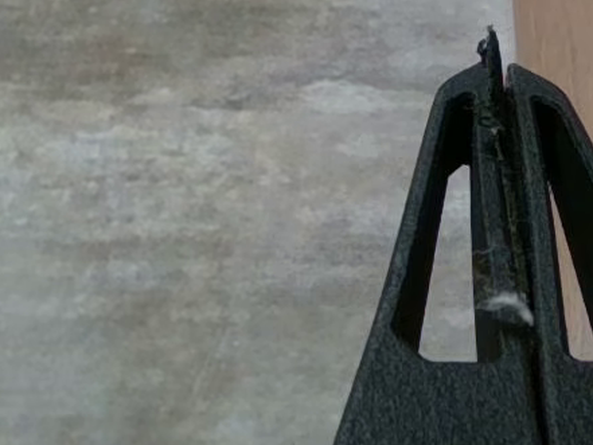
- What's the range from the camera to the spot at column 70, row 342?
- Maybe 1277 millimeters.
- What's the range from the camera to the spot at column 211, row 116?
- Maybe 1498 millimeters.
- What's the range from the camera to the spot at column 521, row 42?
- Maybe 1495 millimeters.
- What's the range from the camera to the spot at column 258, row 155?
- Maybe 1436 millimeters.
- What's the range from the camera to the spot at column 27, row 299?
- Maybe 1326 millimeters.
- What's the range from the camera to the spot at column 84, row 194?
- Maybe 1426 millimeters.
